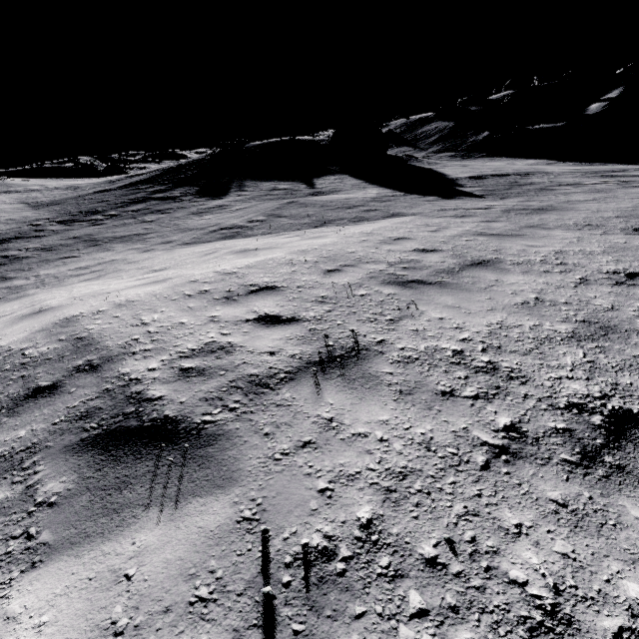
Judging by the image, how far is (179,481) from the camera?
78.4 inches

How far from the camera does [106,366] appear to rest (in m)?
3.07

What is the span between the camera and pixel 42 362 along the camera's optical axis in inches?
129

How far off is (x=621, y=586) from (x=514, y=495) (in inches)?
20.0

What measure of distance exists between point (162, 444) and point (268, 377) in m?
1.01

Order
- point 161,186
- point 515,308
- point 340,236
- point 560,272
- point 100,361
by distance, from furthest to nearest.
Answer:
1. point 161,186
2. point 340,236
3. point 560,272
4. point 515,308
5. point 100,361

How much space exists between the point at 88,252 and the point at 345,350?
13269 millimetres

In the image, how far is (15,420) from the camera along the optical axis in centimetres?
262

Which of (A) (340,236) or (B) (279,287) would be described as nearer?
(B) (279,287)

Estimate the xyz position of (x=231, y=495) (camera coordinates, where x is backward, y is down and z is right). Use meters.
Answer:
(-1.85, 1.02, -0.51)

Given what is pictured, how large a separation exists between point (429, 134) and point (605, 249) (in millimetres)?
76034

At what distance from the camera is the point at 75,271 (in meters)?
9.88

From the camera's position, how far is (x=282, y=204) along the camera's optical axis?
14203 millimetres

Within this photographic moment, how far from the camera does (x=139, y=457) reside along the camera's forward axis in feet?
7.14

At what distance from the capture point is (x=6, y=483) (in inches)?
84.3

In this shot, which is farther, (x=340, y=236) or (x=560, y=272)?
(x=340, y=236)

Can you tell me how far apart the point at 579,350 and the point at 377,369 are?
2.18 m

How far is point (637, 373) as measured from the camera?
9.69 ft

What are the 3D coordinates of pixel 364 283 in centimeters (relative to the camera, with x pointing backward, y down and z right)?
(-506, -58, 72)

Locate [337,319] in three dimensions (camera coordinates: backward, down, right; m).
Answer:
(-3.94, -0.01, 0.23)

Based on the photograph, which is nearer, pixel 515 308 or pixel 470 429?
pixel 470 429

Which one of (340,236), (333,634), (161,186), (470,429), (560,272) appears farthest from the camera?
(161,186)

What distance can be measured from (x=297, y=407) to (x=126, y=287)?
185 inches
